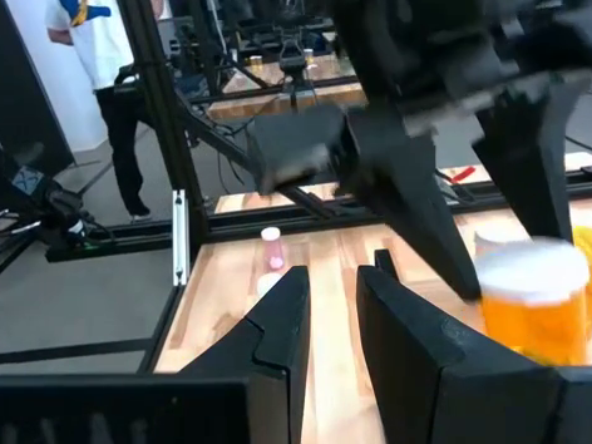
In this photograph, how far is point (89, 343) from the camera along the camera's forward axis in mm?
1837

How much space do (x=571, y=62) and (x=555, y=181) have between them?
0.05 metres

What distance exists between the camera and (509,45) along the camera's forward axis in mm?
171

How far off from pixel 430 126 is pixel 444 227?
44mm

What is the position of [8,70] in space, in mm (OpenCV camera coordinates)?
(-2260, -1187, 3198)

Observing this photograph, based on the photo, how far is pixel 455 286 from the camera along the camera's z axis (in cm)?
17.4

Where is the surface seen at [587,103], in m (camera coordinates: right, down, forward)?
(2.625, -1.066, 3.583)

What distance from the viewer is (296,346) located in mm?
66

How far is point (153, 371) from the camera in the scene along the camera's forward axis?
1.558 ft

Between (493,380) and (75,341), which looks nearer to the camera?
(493,380)

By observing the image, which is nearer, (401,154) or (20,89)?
(401,154)

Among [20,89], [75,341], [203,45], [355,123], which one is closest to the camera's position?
[355,123]

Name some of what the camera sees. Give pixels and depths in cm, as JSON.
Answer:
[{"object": "white cap", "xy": [531, 274], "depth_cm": 16.5}]

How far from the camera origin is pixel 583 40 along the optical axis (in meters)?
0.16

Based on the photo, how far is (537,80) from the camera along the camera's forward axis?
178 millimetres

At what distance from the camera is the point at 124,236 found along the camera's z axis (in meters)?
0.76

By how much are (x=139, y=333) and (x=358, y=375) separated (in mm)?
1640

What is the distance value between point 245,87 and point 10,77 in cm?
251.6
